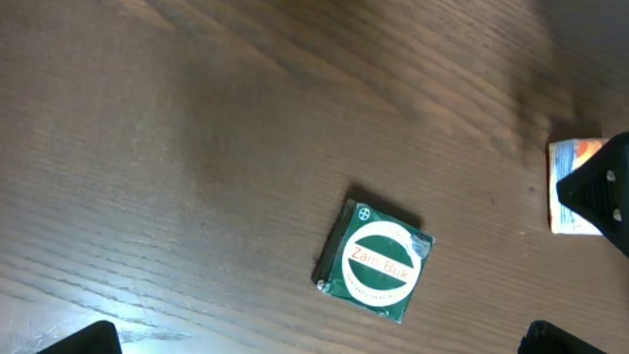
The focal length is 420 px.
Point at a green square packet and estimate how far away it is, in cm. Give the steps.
Pixel: (378, 249)
Endpoints: (327, 241), (417, 278)
Size in the image = √((417 - 327)² + (278 - 241)²) = 97 px
Actual size ≈ 6.5 cm
Depth = focal length · actual size / size in the image = 420 · 6.5 / 97 = 28.1 cm
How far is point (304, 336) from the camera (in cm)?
28.2
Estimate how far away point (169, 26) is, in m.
0.256
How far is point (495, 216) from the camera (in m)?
0.326
